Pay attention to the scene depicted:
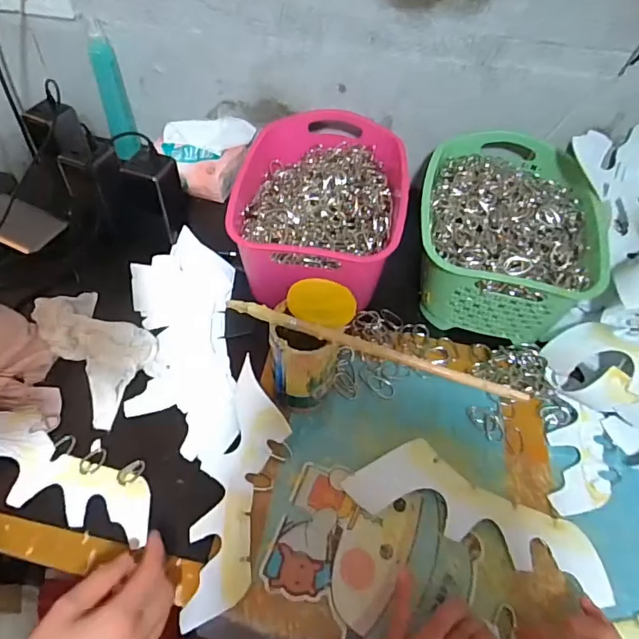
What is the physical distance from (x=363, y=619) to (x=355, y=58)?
0.62 m

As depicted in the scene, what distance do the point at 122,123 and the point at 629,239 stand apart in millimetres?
717

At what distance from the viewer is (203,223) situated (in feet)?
2.18

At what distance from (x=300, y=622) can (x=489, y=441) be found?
251 mm

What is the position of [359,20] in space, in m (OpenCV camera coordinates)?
(0.050, -0.374, 0.581)

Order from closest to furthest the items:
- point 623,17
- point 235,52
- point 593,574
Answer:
1. point 593,574
2. point 623,17
3. point 235,52

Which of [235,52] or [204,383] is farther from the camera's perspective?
[235,52]

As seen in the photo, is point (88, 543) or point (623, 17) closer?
point (88, 543)

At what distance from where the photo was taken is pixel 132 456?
0.49 m

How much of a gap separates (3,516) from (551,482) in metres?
0.52

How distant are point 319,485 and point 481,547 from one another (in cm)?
15.4

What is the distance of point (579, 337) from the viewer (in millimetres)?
543

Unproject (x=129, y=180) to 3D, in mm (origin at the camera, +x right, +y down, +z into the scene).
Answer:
(-244, -179, 599)

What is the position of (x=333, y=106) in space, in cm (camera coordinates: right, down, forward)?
(1.9, -30.7, 67.5)

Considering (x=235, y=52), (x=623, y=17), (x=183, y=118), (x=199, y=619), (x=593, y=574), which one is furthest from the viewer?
(x=183, y=118)

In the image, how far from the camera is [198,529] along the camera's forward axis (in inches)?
17.93

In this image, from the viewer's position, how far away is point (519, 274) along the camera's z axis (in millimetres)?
547

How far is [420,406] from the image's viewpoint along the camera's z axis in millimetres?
549

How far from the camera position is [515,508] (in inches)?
18.91

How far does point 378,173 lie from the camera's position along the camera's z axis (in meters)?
0.63

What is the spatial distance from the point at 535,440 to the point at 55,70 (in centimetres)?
82.3

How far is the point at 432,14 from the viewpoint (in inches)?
22.05
